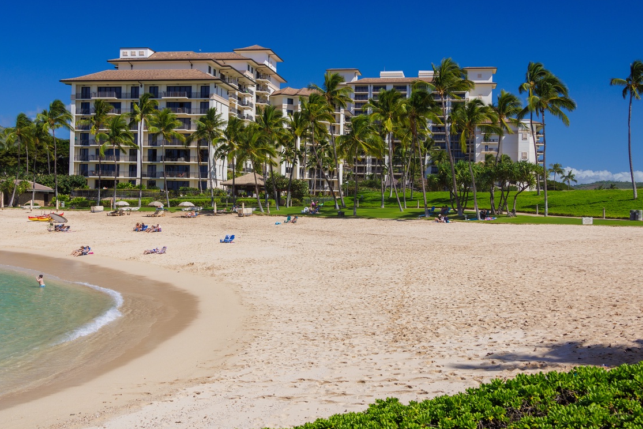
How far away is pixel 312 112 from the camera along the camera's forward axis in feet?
157

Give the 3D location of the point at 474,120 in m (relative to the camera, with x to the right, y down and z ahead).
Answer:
(12.61, -7.81, 43.88)

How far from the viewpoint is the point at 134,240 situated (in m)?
32.7

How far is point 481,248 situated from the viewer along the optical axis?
25.1 m

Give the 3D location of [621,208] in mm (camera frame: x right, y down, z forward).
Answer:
(25680, -572, 46322)

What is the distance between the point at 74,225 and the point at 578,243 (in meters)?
35.0

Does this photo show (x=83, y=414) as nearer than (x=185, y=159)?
Yes

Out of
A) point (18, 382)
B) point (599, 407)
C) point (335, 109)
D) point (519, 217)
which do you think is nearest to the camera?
point (599, 407)

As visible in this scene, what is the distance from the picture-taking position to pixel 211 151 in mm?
72244

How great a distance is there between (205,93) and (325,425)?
234 feet

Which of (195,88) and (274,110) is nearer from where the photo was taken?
(274,110)

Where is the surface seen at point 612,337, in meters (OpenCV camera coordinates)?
(5.28, 2.23, 9.94)

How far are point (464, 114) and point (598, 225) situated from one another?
48.9ft

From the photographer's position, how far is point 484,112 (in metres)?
43.7

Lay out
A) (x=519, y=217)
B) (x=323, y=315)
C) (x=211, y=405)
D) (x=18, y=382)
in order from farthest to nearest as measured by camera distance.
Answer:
(x=519, y=217), (x=323, y=315), (x=18, y=382), (x=211, y=405)

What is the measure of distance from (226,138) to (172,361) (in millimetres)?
46866

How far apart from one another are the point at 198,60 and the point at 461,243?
194ft

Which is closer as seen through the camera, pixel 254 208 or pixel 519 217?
pixel 519 217

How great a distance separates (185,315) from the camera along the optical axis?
579 inches

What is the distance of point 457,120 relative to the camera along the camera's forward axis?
44.3 metres

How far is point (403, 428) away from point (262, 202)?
59002 millimetres

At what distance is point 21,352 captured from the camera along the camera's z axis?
38.3 ft

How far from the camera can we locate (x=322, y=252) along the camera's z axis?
989 inches
